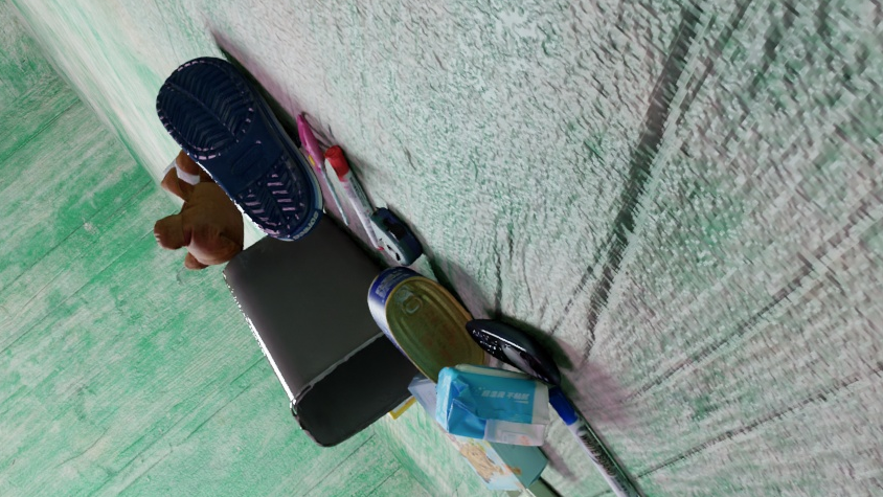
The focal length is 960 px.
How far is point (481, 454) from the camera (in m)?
1.110
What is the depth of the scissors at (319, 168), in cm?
91.8
